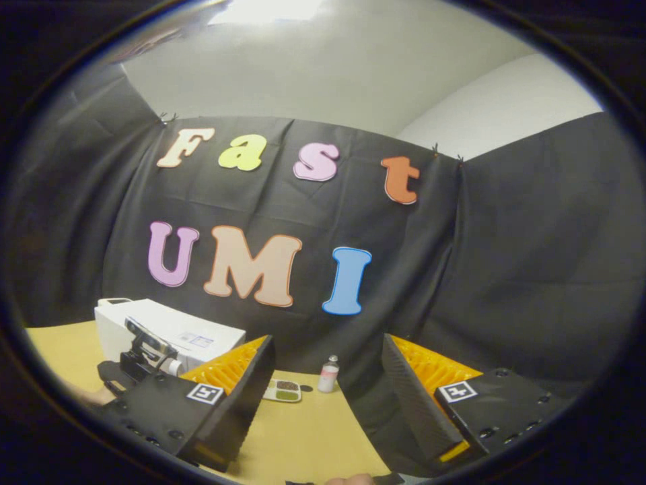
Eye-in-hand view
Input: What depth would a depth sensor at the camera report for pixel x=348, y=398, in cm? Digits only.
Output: 77.0
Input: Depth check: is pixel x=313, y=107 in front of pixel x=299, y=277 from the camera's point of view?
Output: Nope.
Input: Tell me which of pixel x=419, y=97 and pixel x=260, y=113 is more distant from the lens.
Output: pixel x=260, y=113
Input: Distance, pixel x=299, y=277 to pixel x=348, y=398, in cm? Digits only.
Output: 72.2
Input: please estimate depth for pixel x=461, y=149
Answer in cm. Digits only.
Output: 116.3
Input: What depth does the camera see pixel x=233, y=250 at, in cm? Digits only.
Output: 82.1
